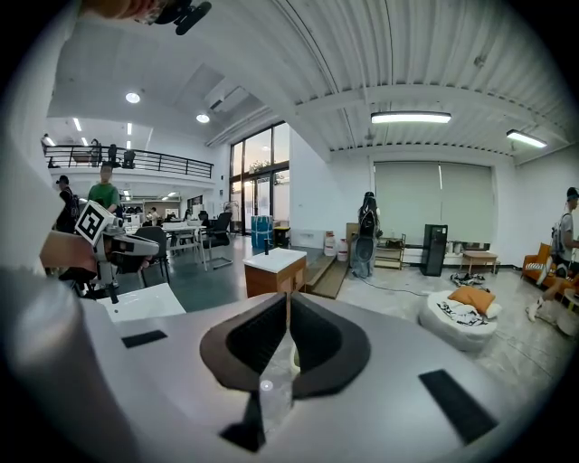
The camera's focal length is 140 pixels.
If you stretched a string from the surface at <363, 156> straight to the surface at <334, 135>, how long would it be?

Estimated: 1.07 meters.

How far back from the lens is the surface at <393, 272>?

The surface at <393, 272> sits about 2.45 meters away.

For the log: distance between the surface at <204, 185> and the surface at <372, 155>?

Straight line: 7.35 meters.

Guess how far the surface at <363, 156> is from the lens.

Roughly 3.08 meters from the viewpoint.

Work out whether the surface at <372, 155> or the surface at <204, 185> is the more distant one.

The surface at <204, 185>, it's more distant.

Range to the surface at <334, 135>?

It's 2.58 meters away.

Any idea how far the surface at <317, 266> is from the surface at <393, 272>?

Estimated: 1.70 meters.

